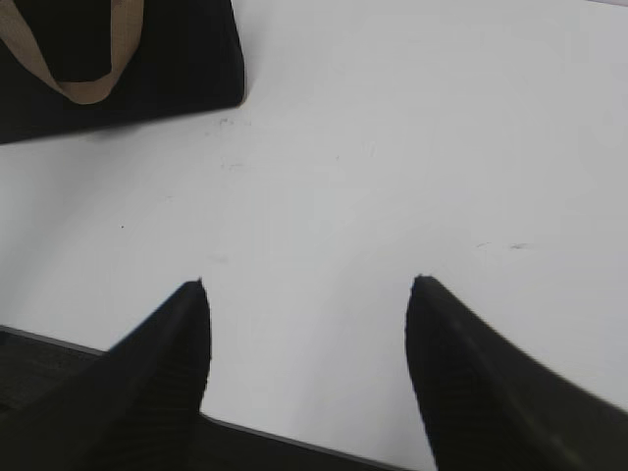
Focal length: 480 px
* **hand lateral shift for the bag near column 88, row 90 (centimetres):** left: 18.5
* **viewer distance to the bag near column 88, row 90 (centimetres):** 41.7
